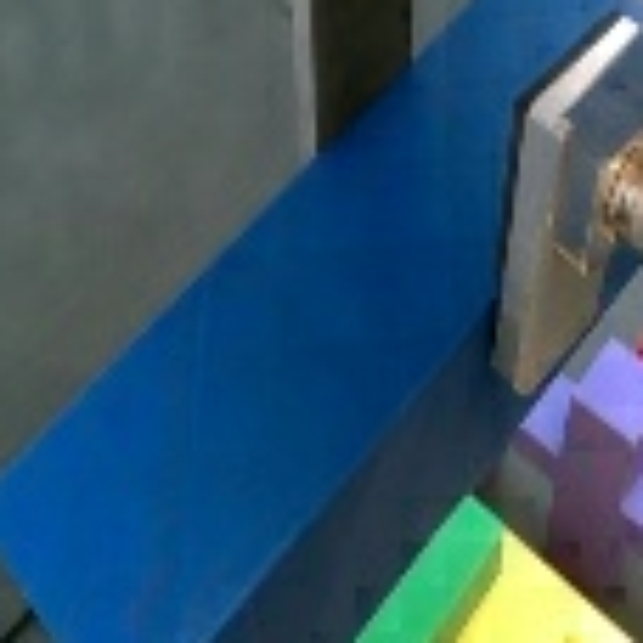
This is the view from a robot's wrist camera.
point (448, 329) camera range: 14.3 cm
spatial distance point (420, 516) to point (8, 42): 34.5 cm
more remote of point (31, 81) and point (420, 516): Point (31, 81)
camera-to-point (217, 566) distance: 12.5 cm
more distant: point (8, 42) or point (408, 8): Point (8, 42)
